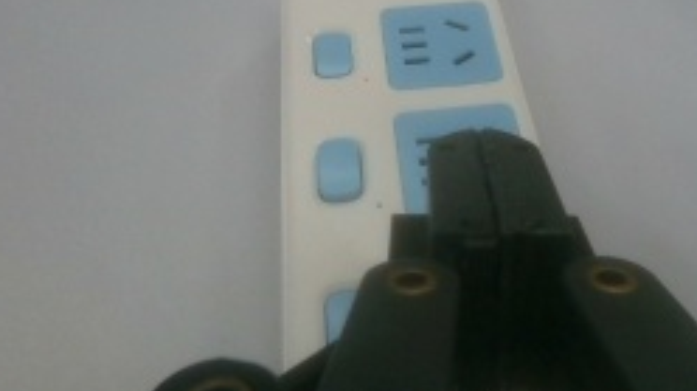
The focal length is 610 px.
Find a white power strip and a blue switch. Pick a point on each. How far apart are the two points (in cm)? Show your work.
White power strip: pixel (400, 77), depth ~ 18.1 cm
Blue switch: pixel (338, 153), depth ~ 16.5 cm
Gap in the image plane ~ 2.7 cm
Depth gap = 18.1 - 16.5 = 1.6 cm
Straight-line distance = sqrt(gap in the image plane**2 + depth gap**2) = sqrt(2.7**2 + 1.6**2) = 3.1 cm
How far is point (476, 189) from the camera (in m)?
0.092
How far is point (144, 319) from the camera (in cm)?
16.9
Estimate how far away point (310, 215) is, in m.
0.156
